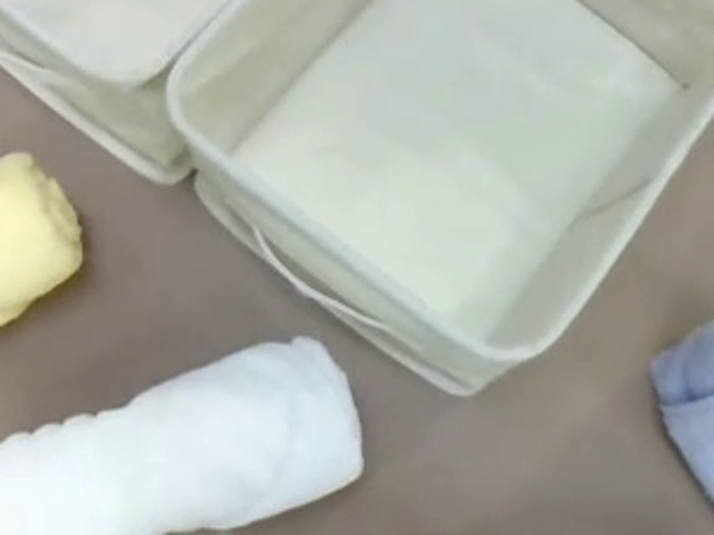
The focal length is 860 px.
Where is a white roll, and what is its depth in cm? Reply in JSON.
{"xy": [240, 439], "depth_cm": 41.3}
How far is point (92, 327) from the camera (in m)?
0.480
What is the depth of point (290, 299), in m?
0.504
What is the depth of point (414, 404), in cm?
50.9
